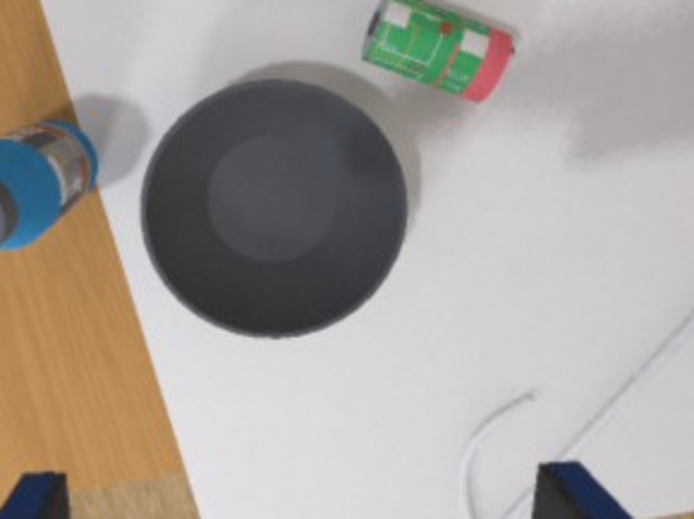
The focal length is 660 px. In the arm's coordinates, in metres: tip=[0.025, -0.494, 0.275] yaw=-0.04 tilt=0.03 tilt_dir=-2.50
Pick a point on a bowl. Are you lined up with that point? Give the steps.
Bowl: at (274, 209)
Where the gripper would land: (274, 211)
Offset right in the picture ≈ 0.000 m
Offset up in the picture ≈ 0.001 m
Picture right, in the arm's axes = (cos(yaw), sin(yaw)) = (cos(-0.04), sin(-0.04)) = (0.999, -0.040)
Picture up, in the arm's axes = (-sin(yaw), cos(yaw)) = (0.040, 0.999)
Move = offset right · picture right + offset up · picture up = 0.000 · (0.999, -0.040) + 0.001 · (0.040, 0.999) = (0.000, 0.001) m
New position = tip + move = (0.025, -0.494) + (0.000, 0.001) = (0.025, -0.493) m
Distance to move = √(0.000² + 0.001²) = 0.001 m
Lined up (within 0.02 m)? 0.001 < 0.02, so yes
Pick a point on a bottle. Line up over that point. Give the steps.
Bottle: at (8, 190)
Where the gripper would land: (274, 211)
Offset right in the picture ≈ -0.099 m
Offset up in the picture ≈ 0.033 m
Picture right, in the arm's axes = (cos(yaw), sin(yaw)) = (cos(-0.04), sin(-0.04)) = (0.999, -0.040)
Picture up, in the arm's axes = (-sin(yaw), cos(yaw)) = (0.040, 0.999)
Move = offset right · picture right + offset up · picture up = -0.099 · (0.999, -0.040) + 0.033 · (0.040, 0.999) = (-0.098, 0.037) m
New position = tip + move = (0.025, -0.494) + (-0.098, 0.037) = (-0.073, -0.457) m
Distance to move = √((-0.098)² + 0.037²) = 0.105 m
Lined up before the move (within 0.02 m)? 0.105 ≥ 0.02, so no
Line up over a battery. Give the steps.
Battery: at (436, 46)
Where the gripper would land: (274, 211)
Offset right in the picture ≈ 0.071 m
Offset up in the picture ≈ 0.081 m
Picture right, in the arm's axes = (cos(yaw), sin(yaw)) = (cos(-0.04), sin(-0.04)) = (0.999, -0.040)
Picture up, in the arm's axes = (-sin(yaw), cos(yaw)) = (0.040, 0.999)
Move = offset right · picture right + offset up · picture up = 0.071 · (0.999, -0.040) + 0.081 · (0.040, 0.999) = (0.074, 0.078) m
New position = tip + move = (0.025, -0.494) + (0.074, 0.078) = (0.099, -0.416) m
Distance to move = √(0.074² + 0.078²) = 0.108 m
Lined up before the move (within 0.02 m)? 0.108 ≥ 0.02, so no
